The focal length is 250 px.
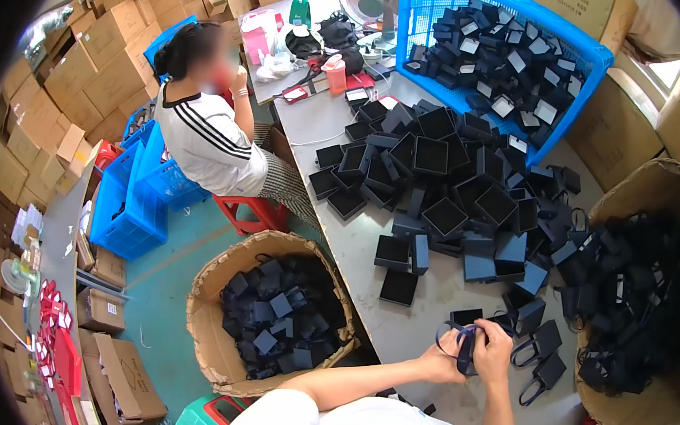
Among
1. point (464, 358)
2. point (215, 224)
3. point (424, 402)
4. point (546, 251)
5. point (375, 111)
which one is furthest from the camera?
point (215, 224)

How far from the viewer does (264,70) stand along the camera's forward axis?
112.3 centimetres

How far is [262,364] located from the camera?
101.5cm

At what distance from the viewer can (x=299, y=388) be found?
321mm

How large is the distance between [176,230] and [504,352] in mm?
2079

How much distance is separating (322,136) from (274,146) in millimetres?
669

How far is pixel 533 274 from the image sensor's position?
1.712ft

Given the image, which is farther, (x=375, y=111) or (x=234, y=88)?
(x=375, y=111)

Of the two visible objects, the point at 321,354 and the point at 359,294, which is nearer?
the point at 359,294

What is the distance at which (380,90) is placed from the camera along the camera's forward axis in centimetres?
100.2

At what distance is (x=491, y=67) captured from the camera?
0.811 meters

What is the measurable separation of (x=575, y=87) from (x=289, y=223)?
165.1 centimetres

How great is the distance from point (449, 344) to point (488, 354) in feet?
0.267

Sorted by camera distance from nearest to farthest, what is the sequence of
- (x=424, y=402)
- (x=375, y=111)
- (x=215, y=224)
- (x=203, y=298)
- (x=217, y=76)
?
(x=424, y=402) < (x=217, y=76) < (x=375, y=111) < (x=203, y=298) < (x=215, y=224)

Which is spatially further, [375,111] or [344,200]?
[375,111]

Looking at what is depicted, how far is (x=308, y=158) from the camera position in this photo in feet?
2.846

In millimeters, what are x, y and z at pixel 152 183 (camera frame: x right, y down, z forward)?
(-1372, -228, 1446)

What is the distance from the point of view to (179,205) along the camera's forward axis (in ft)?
5.814

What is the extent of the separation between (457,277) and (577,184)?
0.704 metres

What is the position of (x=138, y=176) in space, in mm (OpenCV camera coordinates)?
(-1480, -284, 1384)

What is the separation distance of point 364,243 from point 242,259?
0.645 meters

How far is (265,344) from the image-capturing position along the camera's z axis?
3.208 feet

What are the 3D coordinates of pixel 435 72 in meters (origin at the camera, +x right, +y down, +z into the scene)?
(0.421, -0.658, 0.976)
